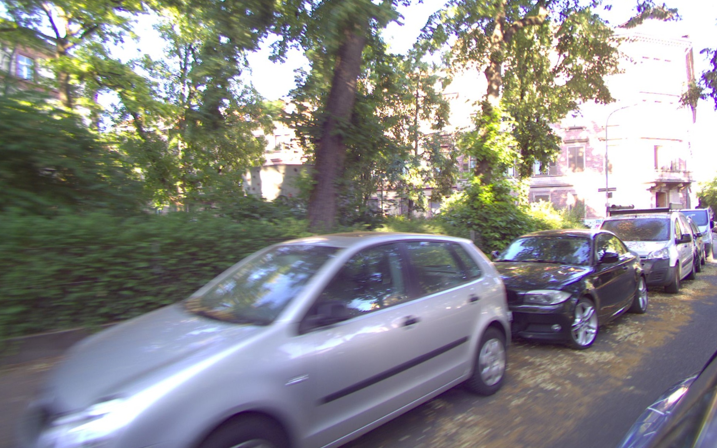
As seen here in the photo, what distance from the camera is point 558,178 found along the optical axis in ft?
112

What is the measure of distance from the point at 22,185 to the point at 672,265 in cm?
1133

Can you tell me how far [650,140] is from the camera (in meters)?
33.0

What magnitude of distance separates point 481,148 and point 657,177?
29.3 meters

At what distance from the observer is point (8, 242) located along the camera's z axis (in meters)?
3.99

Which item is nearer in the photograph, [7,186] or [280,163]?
[7,186]

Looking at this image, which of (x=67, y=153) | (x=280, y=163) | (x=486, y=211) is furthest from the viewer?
(x=280, y=163)

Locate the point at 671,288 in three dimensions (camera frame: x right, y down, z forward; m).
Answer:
(6.61, 1.32, 8.19)

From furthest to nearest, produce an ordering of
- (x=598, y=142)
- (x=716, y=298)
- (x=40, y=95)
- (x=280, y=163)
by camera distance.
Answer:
1. (x=598, y=142)
2. (x=280, y=163)
3. (x=716, y=298)
4. (x=40, y=95)

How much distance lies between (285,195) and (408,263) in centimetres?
450

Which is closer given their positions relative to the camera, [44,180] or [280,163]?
[44,180]

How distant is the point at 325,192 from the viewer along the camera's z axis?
284 inches

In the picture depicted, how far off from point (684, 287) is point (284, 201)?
29.7ft

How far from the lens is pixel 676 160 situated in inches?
1329

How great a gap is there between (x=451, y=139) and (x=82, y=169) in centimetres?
2056

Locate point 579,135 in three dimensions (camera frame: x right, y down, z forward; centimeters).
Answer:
(1929, -746, 3350)

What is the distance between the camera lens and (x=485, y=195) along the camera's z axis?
36.2ft

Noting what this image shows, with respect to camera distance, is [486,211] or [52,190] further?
[486,211]

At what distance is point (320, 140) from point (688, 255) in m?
8.77

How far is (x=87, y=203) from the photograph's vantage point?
5788 millimetres

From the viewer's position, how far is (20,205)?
4.71m

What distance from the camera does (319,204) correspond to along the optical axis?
7.16m

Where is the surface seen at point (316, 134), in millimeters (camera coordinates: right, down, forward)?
(-816, -1666, 7354)
